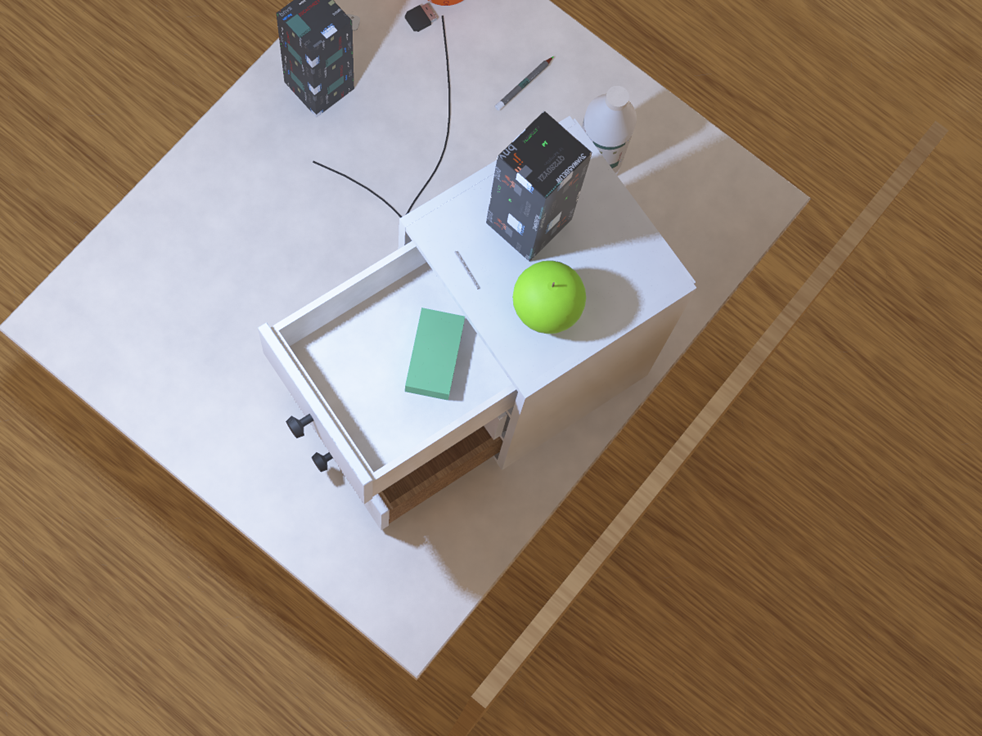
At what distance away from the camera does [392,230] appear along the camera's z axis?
234.3 centimetres

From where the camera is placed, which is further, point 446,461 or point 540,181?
point 446,461

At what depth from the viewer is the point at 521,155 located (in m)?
1.773

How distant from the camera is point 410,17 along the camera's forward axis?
7.961 ft

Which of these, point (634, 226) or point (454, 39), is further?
point (454, 39)

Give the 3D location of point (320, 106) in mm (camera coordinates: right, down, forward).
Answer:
(-240, -368, 2360)

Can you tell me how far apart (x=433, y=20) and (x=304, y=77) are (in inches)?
9.66

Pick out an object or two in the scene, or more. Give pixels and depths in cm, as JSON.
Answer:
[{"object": "pen", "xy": [523, 83], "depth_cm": 240.9}, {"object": "bottle", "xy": [610, 124], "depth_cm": 222.3}]

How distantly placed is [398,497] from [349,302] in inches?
12.82

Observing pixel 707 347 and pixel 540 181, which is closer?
pixel 540 181

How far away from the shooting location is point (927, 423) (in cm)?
302.0

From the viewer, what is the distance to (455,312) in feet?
6.721

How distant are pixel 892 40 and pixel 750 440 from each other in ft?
2.812

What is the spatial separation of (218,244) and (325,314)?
383mm

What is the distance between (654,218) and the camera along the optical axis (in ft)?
7.788

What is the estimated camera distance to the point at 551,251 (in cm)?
195.5

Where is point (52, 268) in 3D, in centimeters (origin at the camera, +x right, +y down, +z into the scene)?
(-78.2, -17.8, 299.3)

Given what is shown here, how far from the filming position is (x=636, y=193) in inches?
93.81
